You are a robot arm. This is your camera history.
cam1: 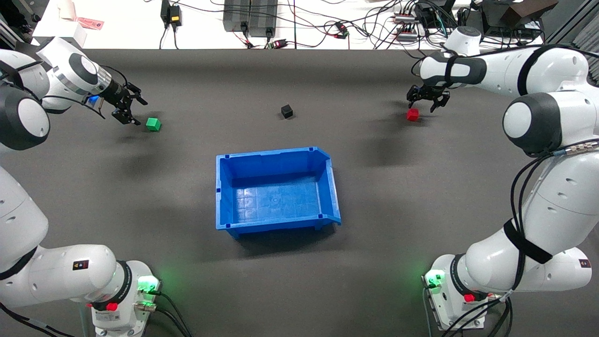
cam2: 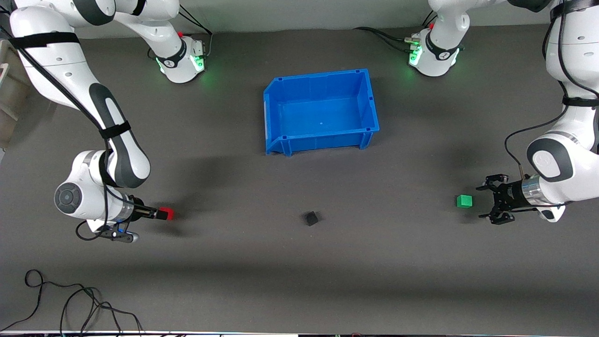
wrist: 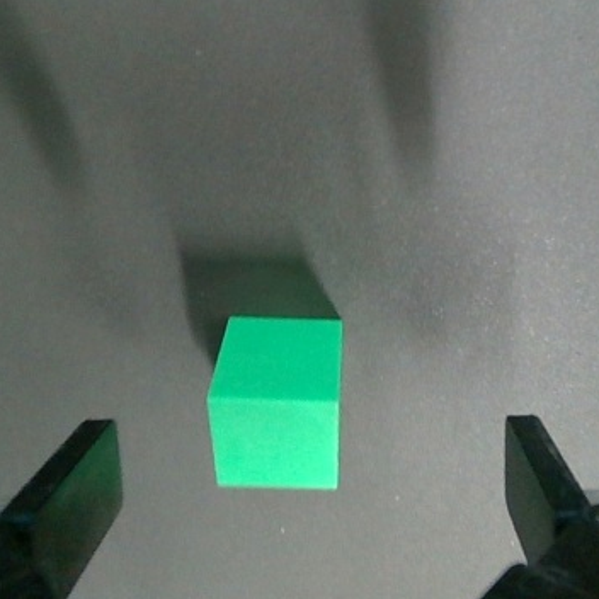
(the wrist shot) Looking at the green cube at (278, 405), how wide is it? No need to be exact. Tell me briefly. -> Around 3 cm, I'd say.
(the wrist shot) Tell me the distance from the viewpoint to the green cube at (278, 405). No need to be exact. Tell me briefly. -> It's about 17 cm away.
